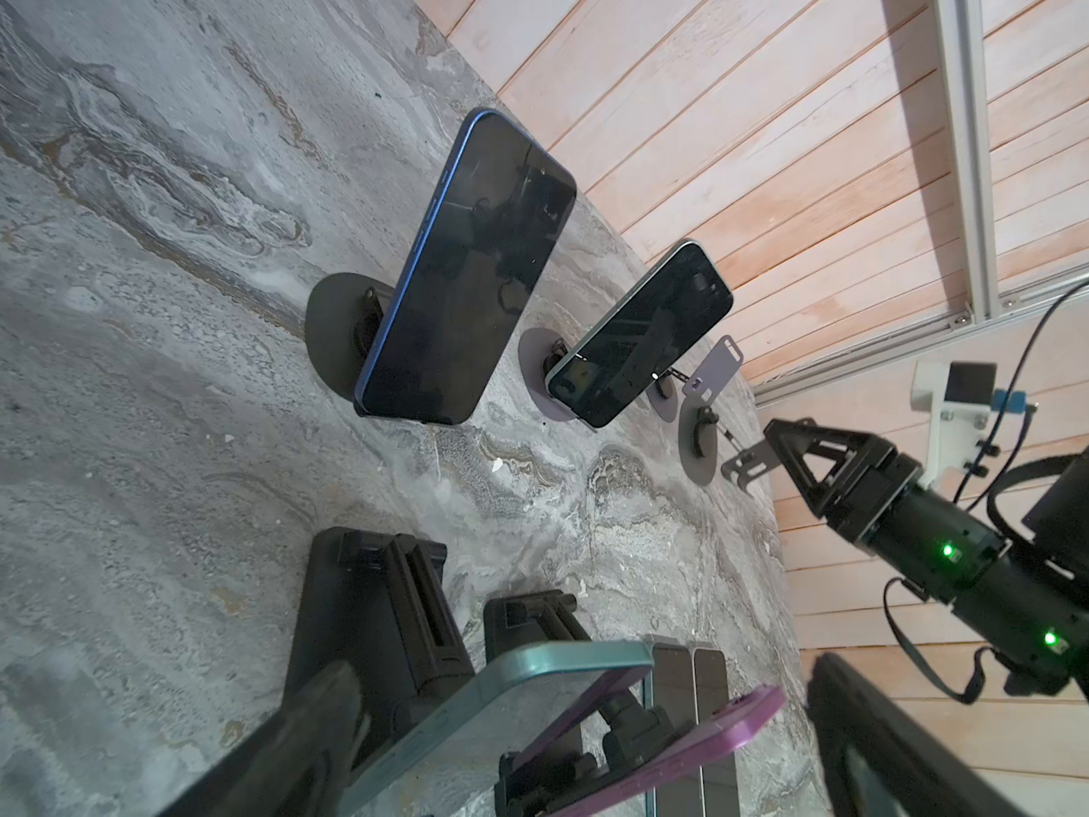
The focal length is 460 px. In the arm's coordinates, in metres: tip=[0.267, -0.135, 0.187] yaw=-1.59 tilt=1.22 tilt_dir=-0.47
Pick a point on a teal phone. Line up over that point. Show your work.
Teal phone: pixel (508, 679)
Going straight down, the gripper lands at: (458, 683)
Offset right in the picture ≈ 0.007 m
Offset up in the picture ≈ 0.001 m
Picture right, in the arm's axes = (cos(yaw), sin(yaw)) = (cos(-1.59), sin(-1.59)) = (-0.019, -1.000)
Picture up, in the arm's axes = (-sin(yaw), cos(yaw)) = (1.000, -0.019)
Move = offset right * picture right + offset up * picture up = 0.007 * (-0.019, -1.000) + 0.001 * (1.000, -0.019) = (0.001, -0.007) m
Goal = tip + move = (0.267, -0.135) + (0.001, -0.007) = (0.268, -0.142) m
Distance to move = sqrt(0.001^2 + (-0.007)^2) = 0.007 m
Lined up to begin with (within 0.02 m)? 0.007 < 0.02, so yes
